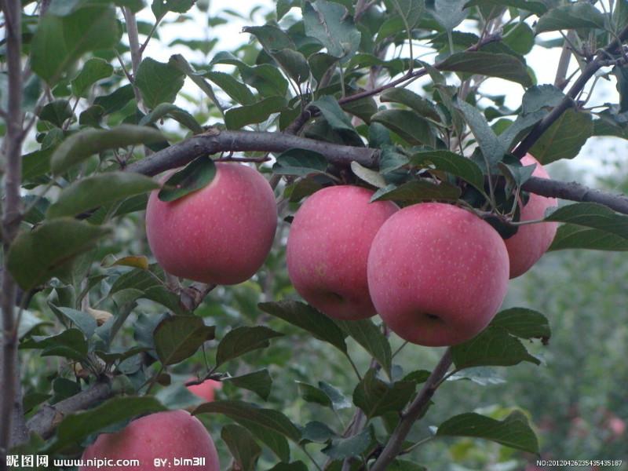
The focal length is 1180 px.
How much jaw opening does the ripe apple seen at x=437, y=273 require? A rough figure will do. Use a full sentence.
The ripe apple seen at x=437, y=273 is approximately 0.08m in width.

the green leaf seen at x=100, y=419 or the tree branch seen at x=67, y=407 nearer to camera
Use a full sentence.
In the depth comparison of the green leaf seen at x=100, y=419 and the tree branch seen at x=67, y=407, the closer one is the green leaf.

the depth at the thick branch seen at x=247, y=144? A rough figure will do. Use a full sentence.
Relative to the camera, the thick branch seen at x=247, y=144 sits at a depth of 0.76m.

